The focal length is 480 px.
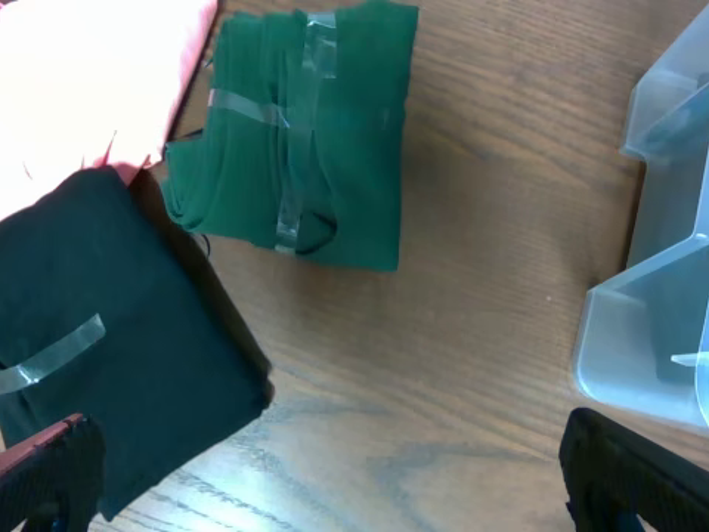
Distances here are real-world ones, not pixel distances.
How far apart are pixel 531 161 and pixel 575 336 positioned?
121 mm

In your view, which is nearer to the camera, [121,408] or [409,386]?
[121,408]

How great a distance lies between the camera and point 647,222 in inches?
12.65

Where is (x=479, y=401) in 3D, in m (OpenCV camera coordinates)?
(0.077, 0.084, 0.304)

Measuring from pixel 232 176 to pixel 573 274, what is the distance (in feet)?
0.750

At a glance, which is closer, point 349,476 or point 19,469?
point 19,469

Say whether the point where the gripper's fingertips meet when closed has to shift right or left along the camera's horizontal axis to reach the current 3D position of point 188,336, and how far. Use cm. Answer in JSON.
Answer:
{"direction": "left", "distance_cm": 8.4}

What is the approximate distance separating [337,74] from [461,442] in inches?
9.36

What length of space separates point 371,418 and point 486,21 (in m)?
0.297

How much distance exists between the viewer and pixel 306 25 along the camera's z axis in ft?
0.970

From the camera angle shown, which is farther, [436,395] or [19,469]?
[436,395]

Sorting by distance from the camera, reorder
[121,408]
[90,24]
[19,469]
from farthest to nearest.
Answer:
[90,24] > [121,408] > [19,469]

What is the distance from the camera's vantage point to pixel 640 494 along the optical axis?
7.5 cm

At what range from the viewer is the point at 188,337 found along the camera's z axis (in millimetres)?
257

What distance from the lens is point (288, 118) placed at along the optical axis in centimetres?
28.2

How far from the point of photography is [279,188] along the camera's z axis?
27.5 centimetres

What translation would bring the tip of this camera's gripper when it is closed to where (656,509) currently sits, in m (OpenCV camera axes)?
(0.052, 0.002, -0.022)

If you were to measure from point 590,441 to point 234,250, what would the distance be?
254 mm

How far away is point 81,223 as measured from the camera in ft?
0.848

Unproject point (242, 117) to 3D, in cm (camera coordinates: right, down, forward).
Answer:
(-6.6, -8.8, 27.9)

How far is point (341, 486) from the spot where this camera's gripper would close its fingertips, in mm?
215

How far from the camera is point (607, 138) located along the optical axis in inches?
13.77

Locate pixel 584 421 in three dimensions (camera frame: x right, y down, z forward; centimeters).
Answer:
(4.2, 2.9, 9.1)

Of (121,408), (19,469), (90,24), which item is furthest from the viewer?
(90,24)

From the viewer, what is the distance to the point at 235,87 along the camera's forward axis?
0.931 ft

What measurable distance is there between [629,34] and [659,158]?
11.3cm

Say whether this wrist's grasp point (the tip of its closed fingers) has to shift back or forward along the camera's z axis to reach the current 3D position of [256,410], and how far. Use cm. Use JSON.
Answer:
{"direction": "forward", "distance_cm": 16.7}
